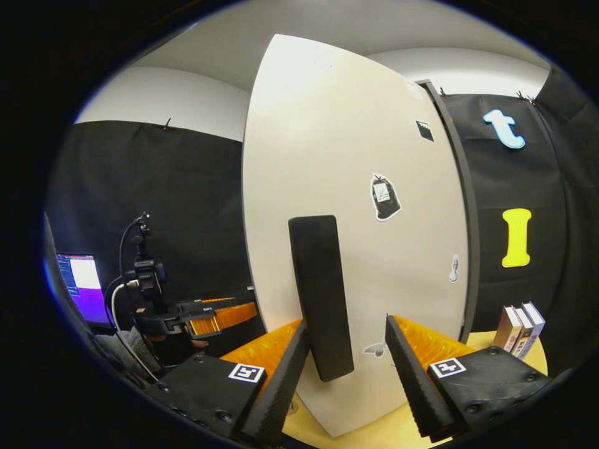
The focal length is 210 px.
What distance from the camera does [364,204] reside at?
0.509 ft

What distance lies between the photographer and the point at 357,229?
15.1cm

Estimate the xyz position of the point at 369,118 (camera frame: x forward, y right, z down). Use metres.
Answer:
(0.169, 0.065, -0.125)

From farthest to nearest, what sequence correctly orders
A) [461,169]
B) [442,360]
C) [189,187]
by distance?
1. [189,187]
2. [461,169]
3. [442,360]

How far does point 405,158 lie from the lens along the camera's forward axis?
185mm

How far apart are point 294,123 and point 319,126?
0.070 ft

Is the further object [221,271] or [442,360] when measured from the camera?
[221,271]

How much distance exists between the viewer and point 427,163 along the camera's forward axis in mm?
203

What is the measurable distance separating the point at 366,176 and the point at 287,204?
77 mm

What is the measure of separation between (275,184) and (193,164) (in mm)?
1147

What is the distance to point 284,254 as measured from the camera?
0.126m

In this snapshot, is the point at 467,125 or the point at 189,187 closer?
the point at 467,125

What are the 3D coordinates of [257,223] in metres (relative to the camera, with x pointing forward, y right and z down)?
(0.121, -0.026, -0.001)

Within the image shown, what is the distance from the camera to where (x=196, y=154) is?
102.9 centimetres

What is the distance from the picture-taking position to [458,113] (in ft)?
1.786

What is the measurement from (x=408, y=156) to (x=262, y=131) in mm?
159

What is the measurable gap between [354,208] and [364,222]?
0.053 ft

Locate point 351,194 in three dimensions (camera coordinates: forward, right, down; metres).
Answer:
(0.151, 0.040, -0.027)

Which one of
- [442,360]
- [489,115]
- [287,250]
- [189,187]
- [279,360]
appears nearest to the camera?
[442,360]

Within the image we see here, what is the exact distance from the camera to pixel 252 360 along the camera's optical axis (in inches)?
3.25

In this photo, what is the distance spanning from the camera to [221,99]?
1334mm

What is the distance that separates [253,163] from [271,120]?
1.71 inches

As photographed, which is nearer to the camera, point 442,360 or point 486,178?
point 442,360
